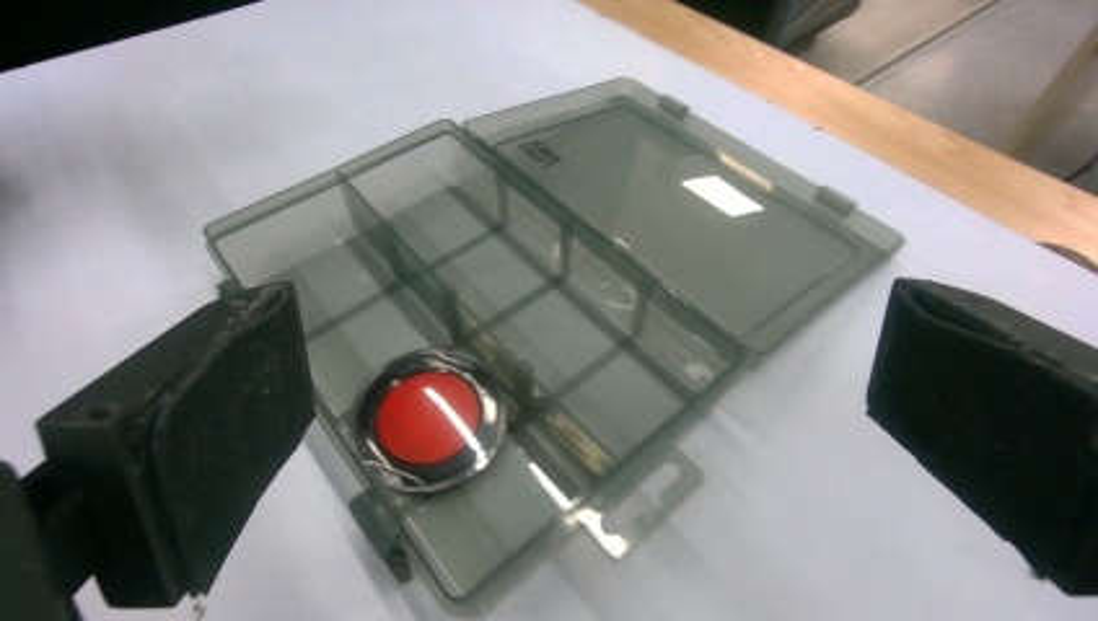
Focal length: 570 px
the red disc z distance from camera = 229 millimeters
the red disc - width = 41 millimeters
